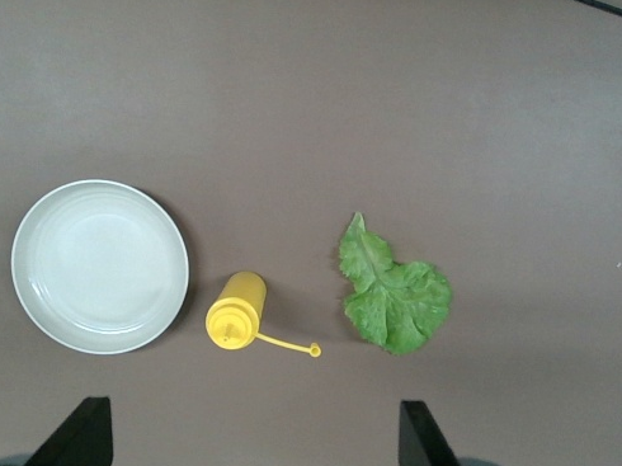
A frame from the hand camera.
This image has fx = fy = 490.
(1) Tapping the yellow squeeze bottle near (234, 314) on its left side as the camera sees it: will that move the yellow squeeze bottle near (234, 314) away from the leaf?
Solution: No
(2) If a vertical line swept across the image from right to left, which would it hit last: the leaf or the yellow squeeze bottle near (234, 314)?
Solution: The yellow squeeze bottle
